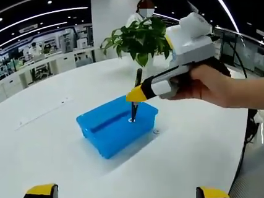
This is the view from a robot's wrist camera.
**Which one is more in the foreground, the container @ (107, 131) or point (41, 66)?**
container @ (107, 131)

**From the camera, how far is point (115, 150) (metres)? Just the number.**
0.25

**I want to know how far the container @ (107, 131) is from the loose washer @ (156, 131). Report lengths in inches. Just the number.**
5

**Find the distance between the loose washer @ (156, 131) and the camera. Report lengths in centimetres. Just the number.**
32

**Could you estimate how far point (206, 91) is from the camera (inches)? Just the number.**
8

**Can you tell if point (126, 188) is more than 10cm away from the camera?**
yes

